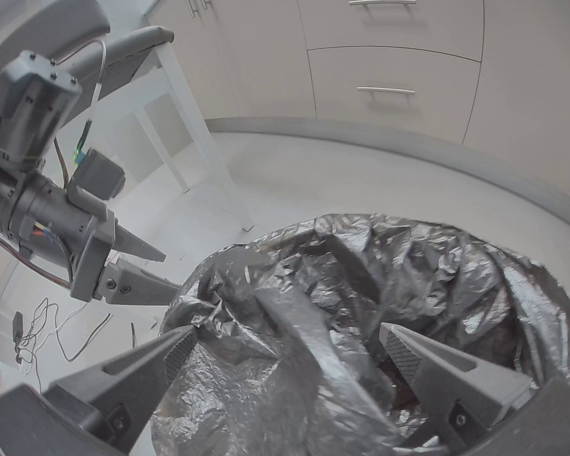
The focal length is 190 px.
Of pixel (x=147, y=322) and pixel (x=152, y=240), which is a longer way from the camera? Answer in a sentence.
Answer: Of pixel (x=147, y=322) and pixel (x=152, y=240), the camera is farther from pixel (x=152, y=240).
